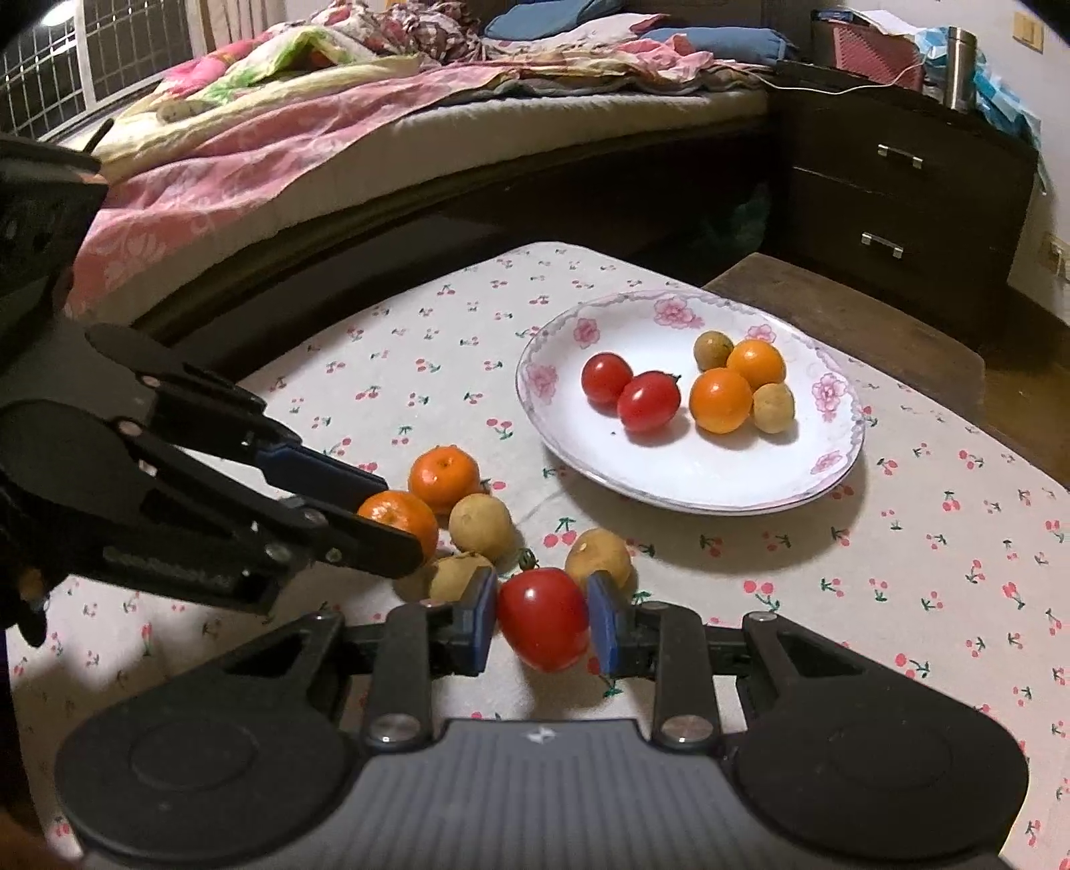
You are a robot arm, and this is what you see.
To stop the orange @ [719, 403] from being pushed sideways into the red cherry tomato @ [540, 605], which side of the orange @ [719, 403] should a stopper go on, right or left, as the camera sees it?
Answer: Left
In this frame rotated by 180 degrees, is the red cherry tomato @ [540, 605] to the right or left of the orange @ [719, 403]?
Answer: Right
